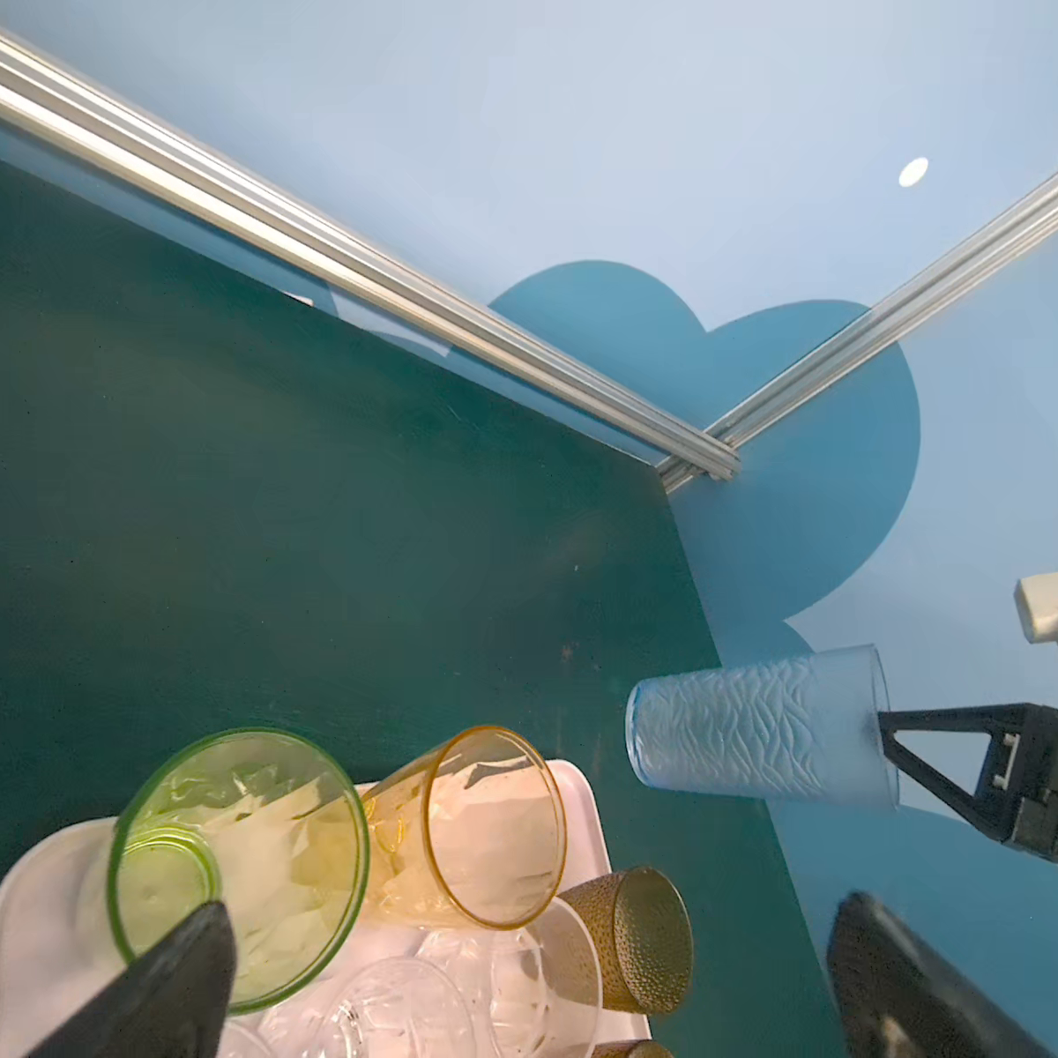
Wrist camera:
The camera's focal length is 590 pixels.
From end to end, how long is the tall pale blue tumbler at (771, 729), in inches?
approx. 6.0 inches
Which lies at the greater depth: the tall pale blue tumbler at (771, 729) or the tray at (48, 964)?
the tall pale blue tumbler
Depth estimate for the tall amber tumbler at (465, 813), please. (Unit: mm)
approx. 287 millimeters
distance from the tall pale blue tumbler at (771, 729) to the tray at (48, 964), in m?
approx. 0.363 meters
